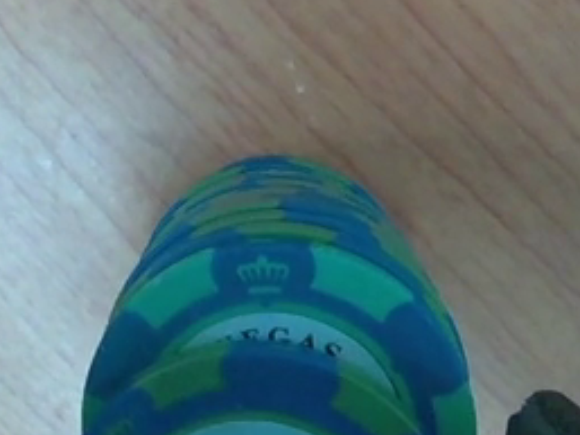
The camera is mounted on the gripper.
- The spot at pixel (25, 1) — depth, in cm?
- Roughly 13.2 centimetres.
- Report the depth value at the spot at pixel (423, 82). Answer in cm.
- Roughly 13.3 centimetres.
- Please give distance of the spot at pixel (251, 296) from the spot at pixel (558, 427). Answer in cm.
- Roughly 3.1 centimetres.
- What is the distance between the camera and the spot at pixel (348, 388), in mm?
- Roughly 86 millimetres.
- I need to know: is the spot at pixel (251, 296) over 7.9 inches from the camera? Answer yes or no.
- No.
